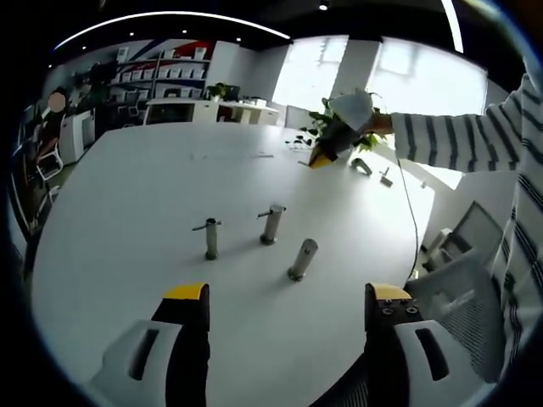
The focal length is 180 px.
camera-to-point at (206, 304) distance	85 millimetres.
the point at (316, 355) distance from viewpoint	151 millimetres.
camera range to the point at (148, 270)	175 millimetres.
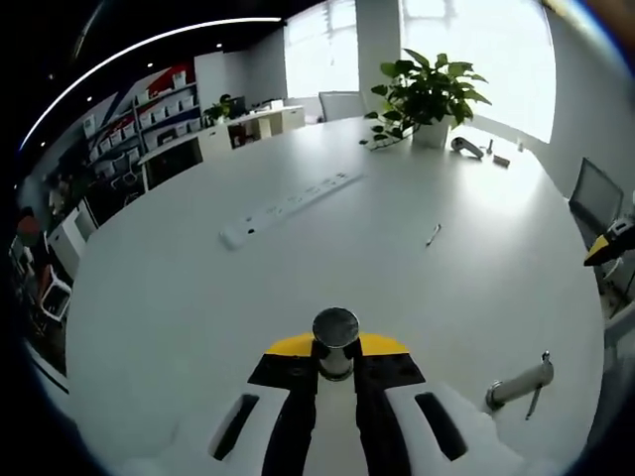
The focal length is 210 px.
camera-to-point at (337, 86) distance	2516 millimetres.
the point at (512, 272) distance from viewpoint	204 millimetres.
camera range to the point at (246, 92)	3713 millimetres.
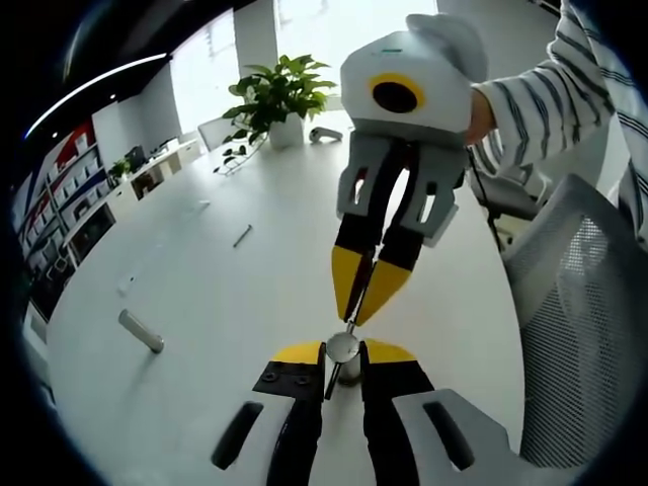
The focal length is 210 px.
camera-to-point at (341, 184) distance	142 millimetres.
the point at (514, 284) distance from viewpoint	205 millimetres.
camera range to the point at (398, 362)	83 millimetres.
